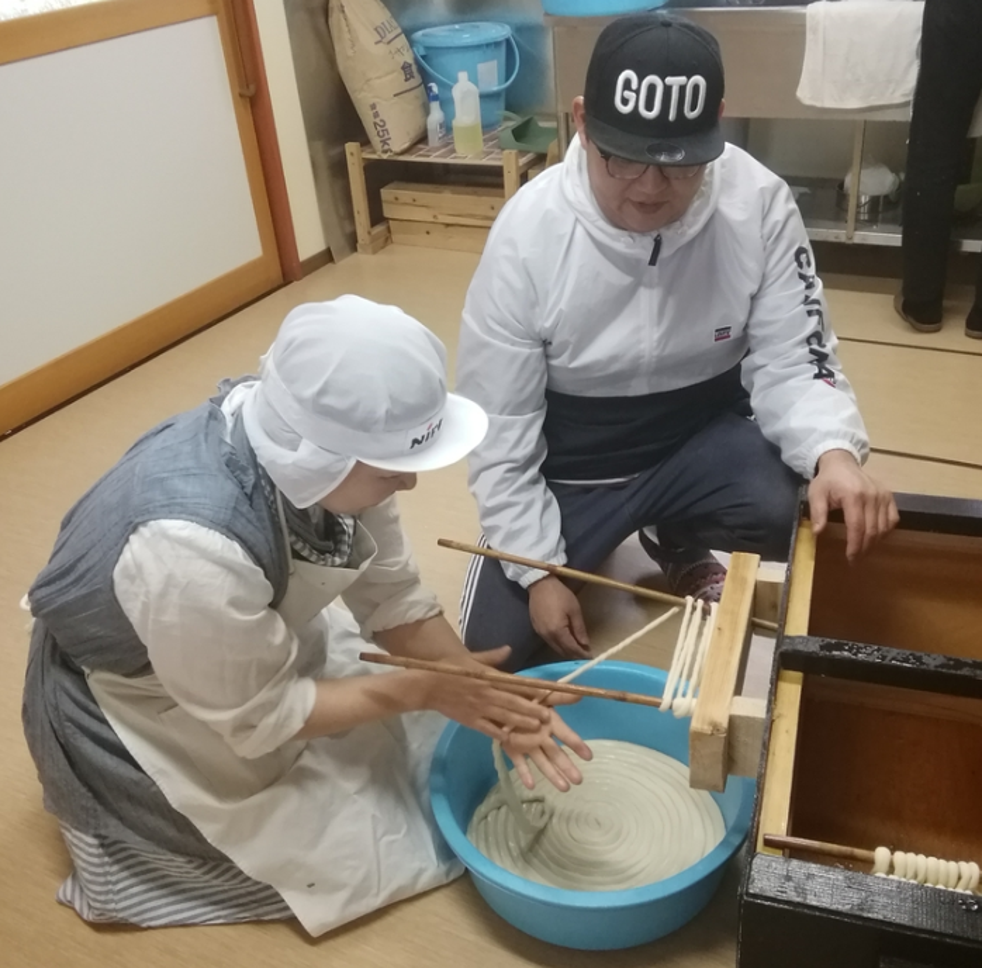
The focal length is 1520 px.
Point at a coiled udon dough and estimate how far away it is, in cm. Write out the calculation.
Position in the image: (602, 822)
Edges: (470, 839), (718, 808)
Apparent size = √((718 - 470)² + (839 - 808)²) = 250 px
Physical size ≈ 36.3 cm
Distance from the camera = focal length × physical size / apparent size = 1520 × 36.3 / 250 = 220.7 cm
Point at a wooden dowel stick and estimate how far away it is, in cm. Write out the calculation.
Position in the image: (580, 577)
Edges: (436, 540), (777, 628)
Apparent size = √((777 - 436)² + (628 - 540)²) = 352 px
Physical size ≈ 48.4 cm
Distance from the camera = focal length × physical size / apparent size = 1520 × 48.4 / 352 = 209.0 cm
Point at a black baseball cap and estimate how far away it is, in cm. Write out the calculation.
Position in the image: (656, 90)
Edges: (635, 16), (676, 163)
Apparent size = √((676 - 635)² + (163 - 16)²) = 153 px
Physical size ≈ 20.8 cm
Distance from the camera = focal length × physical size / apparent size = 1520 × 20.8 / 153 = 206.6 cm
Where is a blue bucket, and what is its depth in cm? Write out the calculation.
Position in the image: (587, 906)
Edges: (435, 757), (719, 881)
Apparent size = √((719 - 435)² + (881 - 757)²) = 310 px
Physical size ≈ 41.1 cm
Distance from the camera = focal length × physical size / apparent size = 1520 × 41.1 / 310 = 201.5 cm
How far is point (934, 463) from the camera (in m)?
2.96
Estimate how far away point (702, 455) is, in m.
2.45
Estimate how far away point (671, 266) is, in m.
2.30
